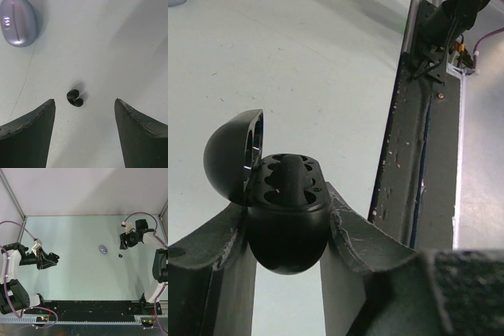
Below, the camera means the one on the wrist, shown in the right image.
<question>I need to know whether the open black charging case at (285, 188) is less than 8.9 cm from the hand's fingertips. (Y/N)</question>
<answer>Y</answer>
